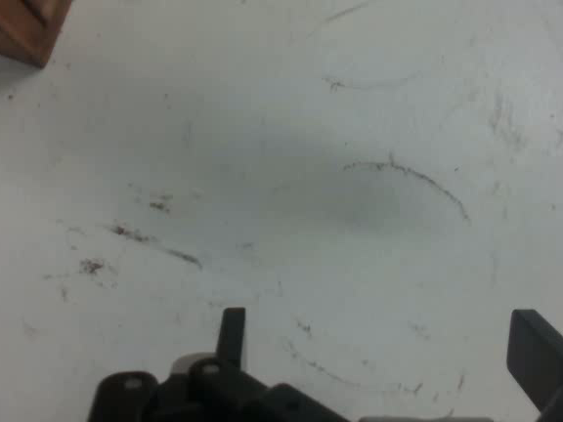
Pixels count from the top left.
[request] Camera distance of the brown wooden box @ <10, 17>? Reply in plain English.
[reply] The photo places the brown wooden box @ <10, 17> at a depth of 26.0 cm.
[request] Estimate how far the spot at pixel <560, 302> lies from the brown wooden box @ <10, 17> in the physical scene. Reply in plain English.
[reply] distance from the brown wooden box @ <10, 17> to the spot at pixel <560, 302> is roughly 29.4 cm
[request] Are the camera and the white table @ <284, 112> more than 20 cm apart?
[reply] Yes.
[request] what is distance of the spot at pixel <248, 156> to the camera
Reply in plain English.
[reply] By my estimate, the spot at pixel <248, 156> is 30.6 cm from the camera.
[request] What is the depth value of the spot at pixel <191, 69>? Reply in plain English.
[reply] In camera coordinates, the spot at pixel <191, 69> has a depth of 31.0 cm.
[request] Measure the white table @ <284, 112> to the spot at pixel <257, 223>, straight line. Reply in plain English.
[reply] A string stretched from the white table @ <284, 112> to the spot at pixel <257, 223> would measure 6.0 cm.
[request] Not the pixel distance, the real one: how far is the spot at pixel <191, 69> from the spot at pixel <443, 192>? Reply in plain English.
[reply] The distance from the spot at pixel <191, 69> to the spot at pixel <443, 192> is 14.6 cm.
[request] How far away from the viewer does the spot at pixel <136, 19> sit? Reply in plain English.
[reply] By my estimate, the spot at pixel <136, 19> is 31.2 cm from the camera.
